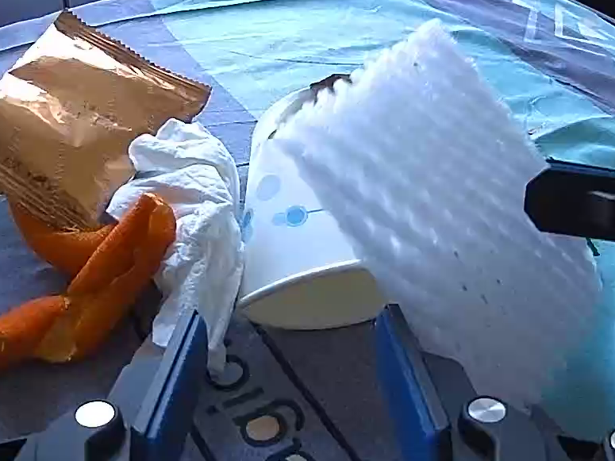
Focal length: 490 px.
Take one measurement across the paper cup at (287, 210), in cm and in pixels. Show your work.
Real size ≈ 8.0 cm
Endpoints: (263, 114), (317, 329)
Size in pixels = √((317 − 263)² + (329 − 114)²) = 222 px
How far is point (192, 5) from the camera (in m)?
0.363
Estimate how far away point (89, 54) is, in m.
0.199
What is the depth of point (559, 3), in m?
0.540
